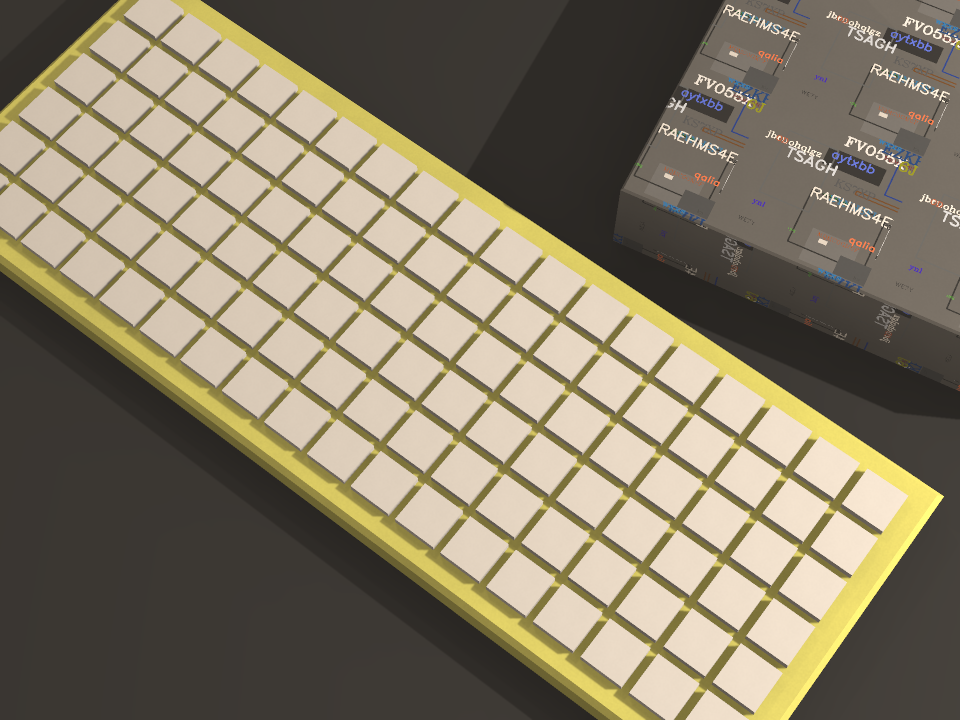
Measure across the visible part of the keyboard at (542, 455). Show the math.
Real size ~ 35.6 cm
Edges: (12, 101), (835, 651)
Size in the image = sqrt((835 - 12)**2 + (651 - 101)**2) = 990 px
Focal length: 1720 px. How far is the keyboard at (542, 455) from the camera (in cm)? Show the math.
Depth = focal length * real size / size in the image = 1720 * 35.6 / 990 = 61.9 cm
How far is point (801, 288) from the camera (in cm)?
59.8
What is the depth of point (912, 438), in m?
0.600
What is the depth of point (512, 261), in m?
0.609
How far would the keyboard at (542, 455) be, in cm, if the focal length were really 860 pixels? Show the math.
Depth = focal length * real size / size in the image = 860 * 35.6 / 990 = 30.9 cm
